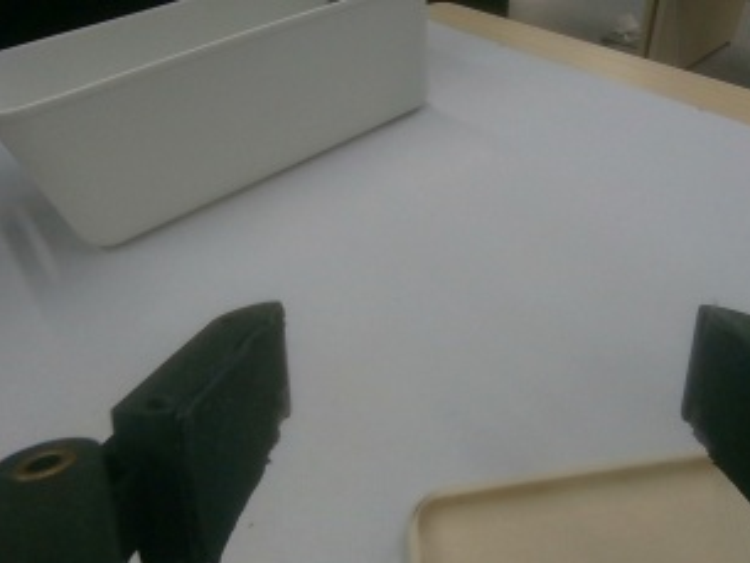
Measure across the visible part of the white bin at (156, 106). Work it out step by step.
Actual span ~ 25.9 cm
Edge pixels: (17, 159), (424, 42)
Span in pixels = sqrt((424 - 17)**2 + (159 - 42)**2) = 423 px
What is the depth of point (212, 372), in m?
0.072
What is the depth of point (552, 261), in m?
0.291
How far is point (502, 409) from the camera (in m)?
0.231
